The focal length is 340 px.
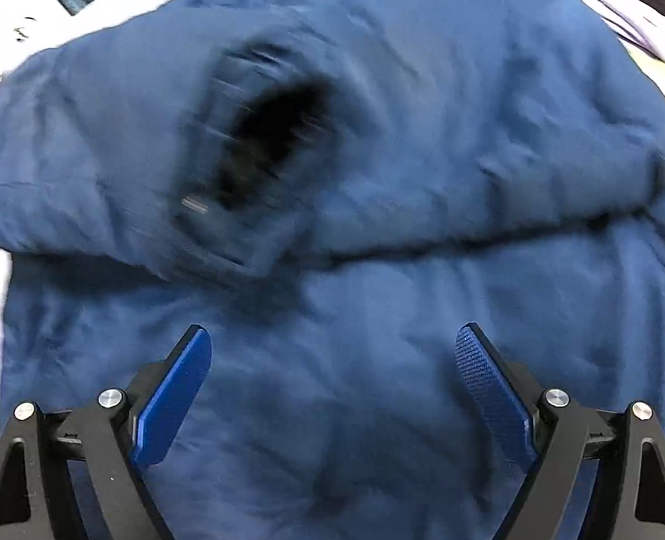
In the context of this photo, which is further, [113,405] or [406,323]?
[406,323]

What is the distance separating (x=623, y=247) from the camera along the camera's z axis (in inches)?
5.42

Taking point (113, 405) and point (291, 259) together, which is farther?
point (291, 259)

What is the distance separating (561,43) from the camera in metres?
0.15

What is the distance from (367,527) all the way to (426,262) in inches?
6.77

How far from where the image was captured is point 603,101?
0.14 meters

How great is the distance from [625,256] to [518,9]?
19.0cm

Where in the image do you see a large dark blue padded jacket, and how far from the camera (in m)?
(388, 108), 0.189 m

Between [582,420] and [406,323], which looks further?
[406,323]

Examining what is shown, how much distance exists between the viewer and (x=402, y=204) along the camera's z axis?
175mm

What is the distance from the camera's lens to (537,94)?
0.16 m

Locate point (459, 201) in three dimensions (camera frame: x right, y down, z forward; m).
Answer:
(0.064, -0.034, 0.161)

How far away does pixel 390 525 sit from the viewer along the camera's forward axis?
0.17 meters

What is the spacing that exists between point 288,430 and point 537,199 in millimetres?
187

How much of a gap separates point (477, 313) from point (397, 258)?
0.187 ft

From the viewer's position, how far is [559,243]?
0.16 meters

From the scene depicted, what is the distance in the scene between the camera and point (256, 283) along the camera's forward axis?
217mm

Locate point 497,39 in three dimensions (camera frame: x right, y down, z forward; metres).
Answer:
(0.119, -0.160, 0.181)
